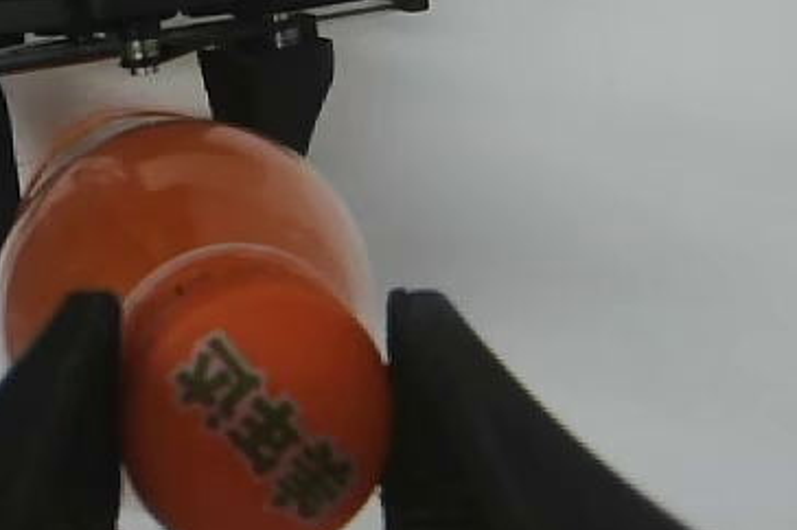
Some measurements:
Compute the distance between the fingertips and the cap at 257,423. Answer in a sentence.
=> From the fingertips, the distance to the cap at 257,423 comes to 1.7 cm.
